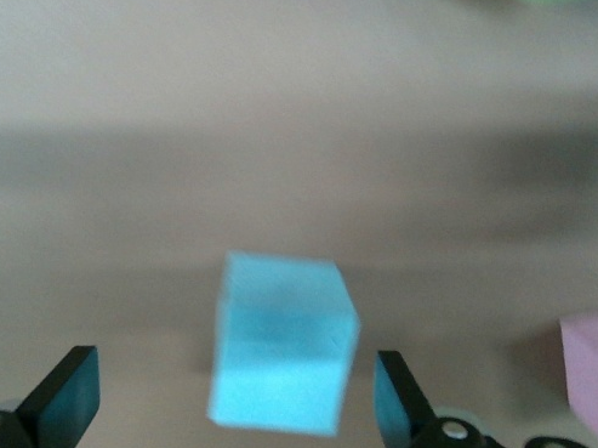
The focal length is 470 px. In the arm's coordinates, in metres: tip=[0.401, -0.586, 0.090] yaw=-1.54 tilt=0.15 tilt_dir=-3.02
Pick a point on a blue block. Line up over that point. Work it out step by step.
Blue block: at (282, 342)
Spot straight below the gripper: (241, 319)
Offset right in the image ≈ 0.017 m
Offset up in the image ≈ -0.013 m
Image right, in the arm's axes = (cos(yaw), sin(yaw)) = (cos(-1.54), sin(-1.54)) = (0.031, -1.000)
Image up, in the arm's axes = (-sin(yaw), cos(yaw)) = (1.000, 0.031)
Move = offset right · image right + offset up · image up = 0.017 · (0.031, -1.000) + (-0.013) · (1.000, 0.031) = (-0.012, -0.017) m
Target = tip + move = (0.401, -0.586) + (-0.012, -0.017) = (0.389, -0.603) m
Distance to move = √((-0.012)² + (-0.017)²) = 0.021 m
Already lined up (within 0.02 m)? 0.021 ≥ 0.02, so no
